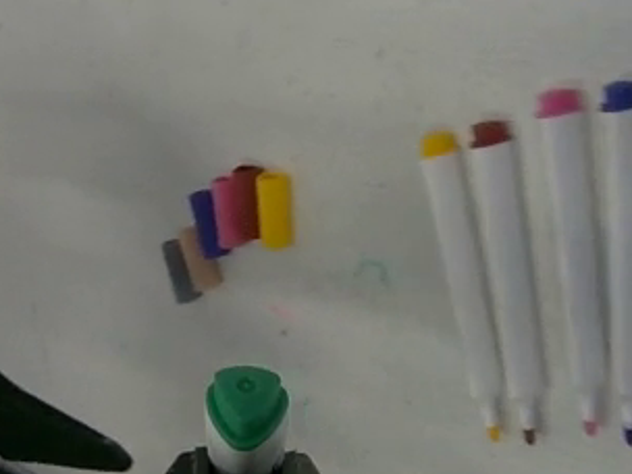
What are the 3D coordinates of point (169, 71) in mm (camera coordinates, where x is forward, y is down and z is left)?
(364, -73, 65)

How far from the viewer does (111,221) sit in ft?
1.404

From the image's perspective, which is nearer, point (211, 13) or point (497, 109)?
point (497, 109)

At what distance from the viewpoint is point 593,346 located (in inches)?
10.26

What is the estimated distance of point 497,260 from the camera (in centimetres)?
26.8

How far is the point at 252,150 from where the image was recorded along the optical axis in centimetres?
34.3

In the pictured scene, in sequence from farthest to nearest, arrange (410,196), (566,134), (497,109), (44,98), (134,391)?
(134,391), (44,98), (410,196), (497,109), (566,134)

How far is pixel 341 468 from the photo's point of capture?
1.196 feet

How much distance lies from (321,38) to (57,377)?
0.327m

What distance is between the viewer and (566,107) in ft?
0.801

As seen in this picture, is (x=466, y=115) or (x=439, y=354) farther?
(x=439, y=354)

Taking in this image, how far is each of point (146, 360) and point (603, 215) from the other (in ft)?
0.904

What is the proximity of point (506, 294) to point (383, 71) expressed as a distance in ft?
0.286

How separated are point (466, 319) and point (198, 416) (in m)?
0.198

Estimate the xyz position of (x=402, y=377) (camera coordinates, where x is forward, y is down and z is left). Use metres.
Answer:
(0.324, 0.056, -0.034)

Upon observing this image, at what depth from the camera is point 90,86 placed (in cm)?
40.6

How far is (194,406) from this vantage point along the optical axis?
0.430 m

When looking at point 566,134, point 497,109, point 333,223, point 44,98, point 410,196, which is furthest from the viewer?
point 44,98

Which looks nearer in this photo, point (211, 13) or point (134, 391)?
point (211, 13)

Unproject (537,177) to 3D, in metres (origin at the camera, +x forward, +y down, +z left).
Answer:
(0.263, -0.018, -0.069)

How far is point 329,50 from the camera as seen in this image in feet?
0.992

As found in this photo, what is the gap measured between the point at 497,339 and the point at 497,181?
57 mm

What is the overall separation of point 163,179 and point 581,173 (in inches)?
8.11
